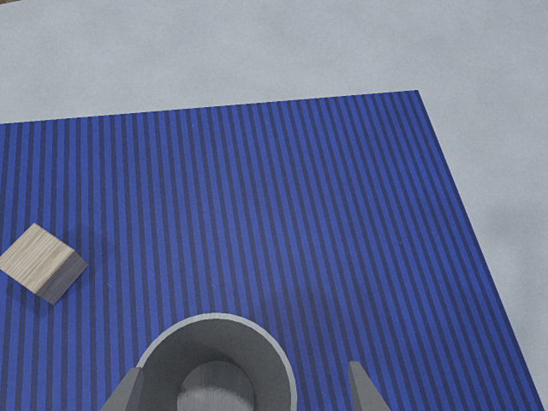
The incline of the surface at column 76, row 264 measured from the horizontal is 90°.
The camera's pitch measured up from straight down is 26°.
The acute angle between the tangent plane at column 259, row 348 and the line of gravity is 8°.
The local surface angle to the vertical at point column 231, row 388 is 90°.
